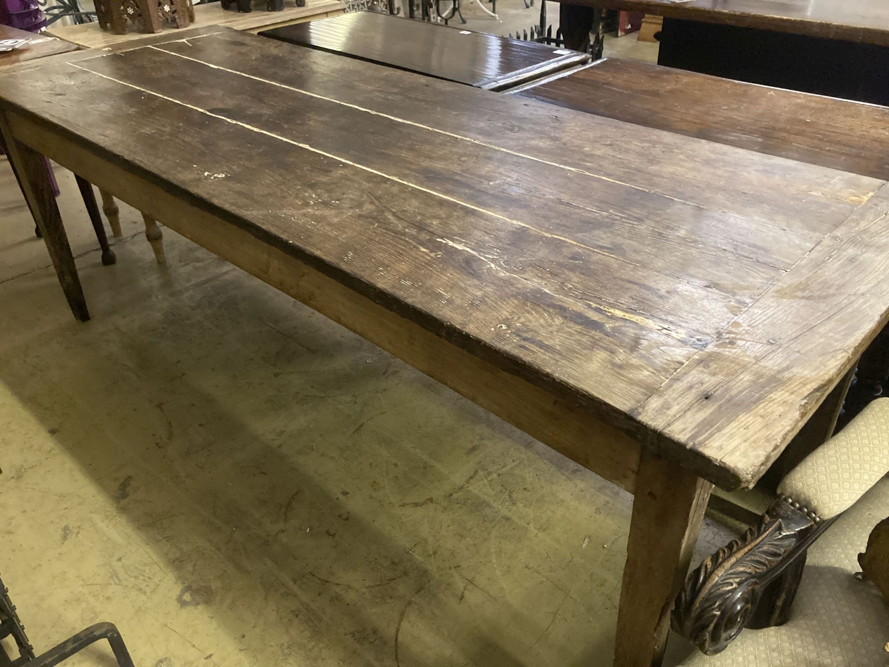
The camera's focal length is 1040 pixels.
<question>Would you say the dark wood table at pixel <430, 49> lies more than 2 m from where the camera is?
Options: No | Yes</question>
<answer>Yes</answer>
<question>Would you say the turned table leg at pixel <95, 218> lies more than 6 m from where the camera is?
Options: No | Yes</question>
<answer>No</answer>
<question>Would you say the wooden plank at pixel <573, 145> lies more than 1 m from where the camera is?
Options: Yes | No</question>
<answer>Yes</answer>
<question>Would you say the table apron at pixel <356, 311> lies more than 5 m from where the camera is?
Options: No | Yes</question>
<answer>No</answer>
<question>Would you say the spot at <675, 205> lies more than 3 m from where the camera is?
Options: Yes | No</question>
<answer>No</answer>
